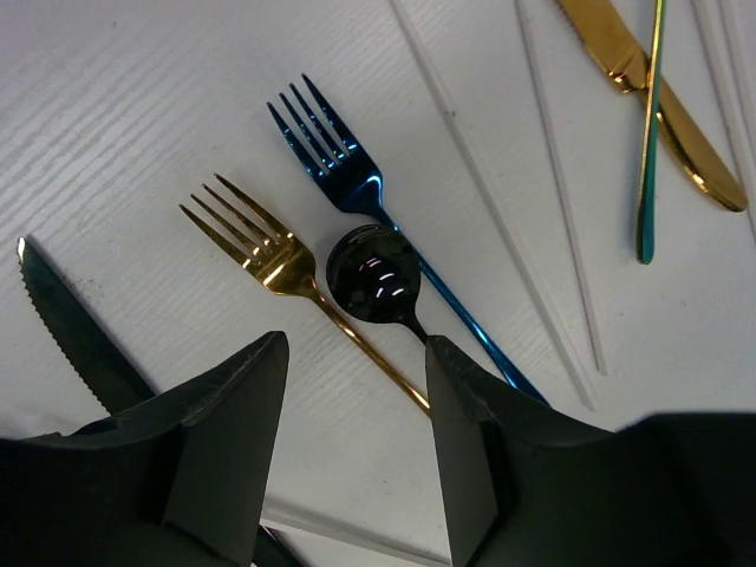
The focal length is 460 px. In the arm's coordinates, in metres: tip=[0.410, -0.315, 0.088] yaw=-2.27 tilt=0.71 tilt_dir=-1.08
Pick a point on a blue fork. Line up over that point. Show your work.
Blue fork: pixel (347, 176)
Going straight down, the gripper lands at: (324, 304)
Gap right in the image ≈ 0.009 m
Gap up in the image ≈ 0.053 m
Image right, in the arm's axes = (cos(yaw), sin(yaw)) = (cos(-2.27), sin(-2.27)) = (-0.644, -0.765)
Image up, in the arm's axes = (-sin(yaw), cos(yaw)) = (0.765, -0.644)
Move = gap right × image right + gap up × image up = 0.009 × (-0.644, -0.765) + 0.053 × (0.765, -0.644) = (0.035, -0.041) m
Goal = tip + move = (0.410, -0.315) + (0.035, -0.041) = (0.445, -0.356) m
Length of the move = √(0.035² + (-0.041)²) = 0.054 m
Lined up already (within 0.02 m)? 0.054 ≥ 0.02, so no
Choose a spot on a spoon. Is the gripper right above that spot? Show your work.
Spoon: pixel (373, 265)
Going straight down, the gripper lands at: (324, 304)
Gap right in the image ≈ 0.015 m
Gap up in the image ≈ 0.020 m
Image right, in the arm's axes = (cos(yaw), sin(yaw)) = (cos(-2.27), sin(-2.27)) = (-0.644, -0.765)
Image up, in the arm's axes = (-sin(yaw), cos(yaw)) = (0.765, -0.644)
Move = gap right × image right + gap up × image up = 0.015 × (-0.644, -0.765) + 0.020 × (0.765, -0.644) = (0.006, -0.024) m
Goal = tip + move = (0.410, -0.315) + (0.006, -0.024) = (0.416, -0.339) m
Length of the move = √(0.006² + (-0.024)²) = 0.025 m
Lined up (within 0.02 m)? 0.025 ≥ 0.02, so no
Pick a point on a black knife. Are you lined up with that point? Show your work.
Black knife: pixel (109, 375)
Going straight down, the gripper lands at: (324, 304)
Gap right in the image ≈ -0.086 m
Gap up in the image ≈ -0.023 m
Image right, in the arm's axes = (cos(yaw), sin(yaw)) = (cos(-2.27), sin(-2.27)) = (-0.644, -0.765)
Image up, in the arm's axes = (-sin(yaw), cos(yaw)) = (0.765, -0.644)
Move = gap right × image right + gap up × image up = -0.086 × (-0.644, -0.765) + (-0.023) × (0.765, -0.644) = (0.038, 0.081) m
Goal = tip + move = (0.410, -0.315) + (0.038, 0.081) = (0.448, -0.234) m
Length of the move = √(0.038² + 0.081²) = 0.089 m
Lined up (within 0.02 m)? 0.089 ≥ 0.02, so no
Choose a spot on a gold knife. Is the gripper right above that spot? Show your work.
Gold knife: pixel (610, 41)
Going straight down, the gripper lands at: (324, 304)
Gap right in the image ≈ 0.122 m
Gap up in the image ≈ 0.109 m
Image right, in the arm's axes = (cos(yaw), sin(yaw)) = (cos(-2.27), sin(-2.27)) = (-0.644, -0.765)
Image up, in the arm's axes = (-sin(yaw), cos(yaw)) = (0.765, -0.644)
Move = gap right × image right + gap up × image up = 0.122 × (-0.644, -0.765) + 0.109 × (0.765, -0.644) = (0.005, -0.164) m
Goal = tip + move = (0.410, -0.315) + (0.005, -0.164) = (0.415, -0.479) m
Length of the move = √(0.005² + (-0.164)²) = 0.164 m
Lined up (within 0.02 m)? 0.164 ≥ 0.02, so no
